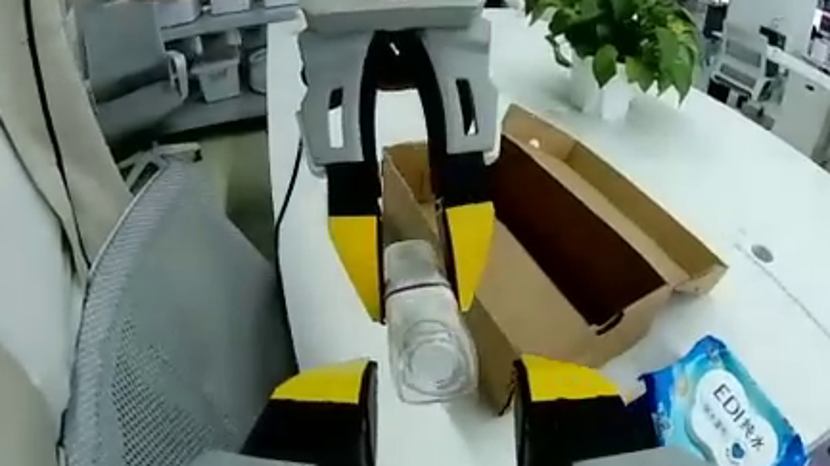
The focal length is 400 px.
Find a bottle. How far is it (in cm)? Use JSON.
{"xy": [432, 355], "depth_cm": 12.1}
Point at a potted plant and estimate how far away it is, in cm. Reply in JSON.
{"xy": [627, 33], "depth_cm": 64.3}
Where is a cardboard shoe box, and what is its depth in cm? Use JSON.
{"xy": [589, 257], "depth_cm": 37.6}
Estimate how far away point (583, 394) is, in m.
0.081
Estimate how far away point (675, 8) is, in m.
0.623
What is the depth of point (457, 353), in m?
0.123
